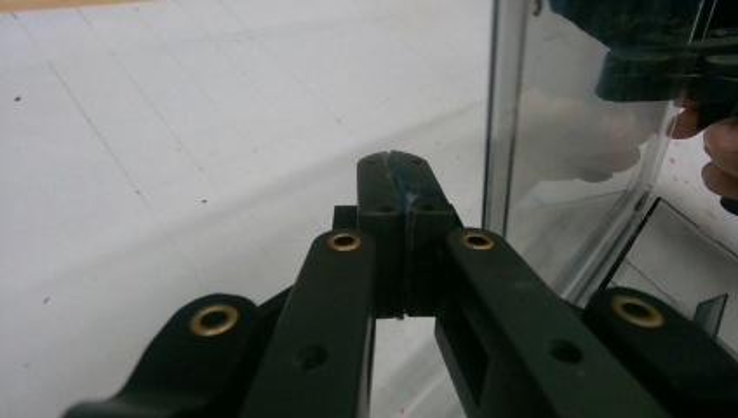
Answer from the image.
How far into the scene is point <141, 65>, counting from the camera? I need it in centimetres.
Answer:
Approx. 22cm.
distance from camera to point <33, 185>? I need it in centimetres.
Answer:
Approx. 16cm.
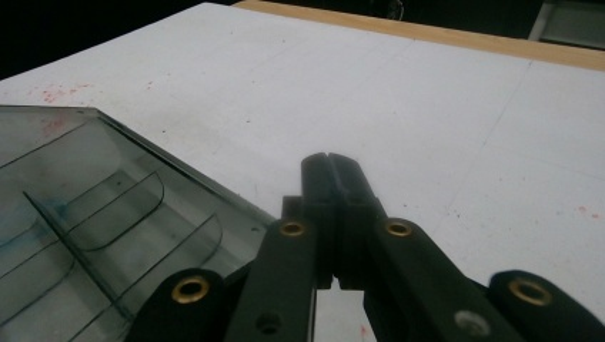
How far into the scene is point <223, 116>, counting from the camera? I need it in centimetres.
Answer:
Approx. 28cm.
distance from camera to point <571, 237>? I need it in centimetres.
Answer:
Approx. 16cm.
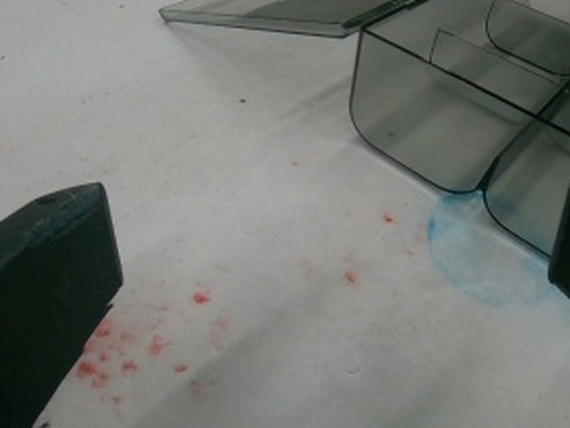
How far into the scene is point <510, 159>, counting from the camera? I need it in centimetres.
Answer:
Approx. 13cm.
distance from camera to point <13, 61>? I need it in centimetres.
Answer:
Approx. 20cm.
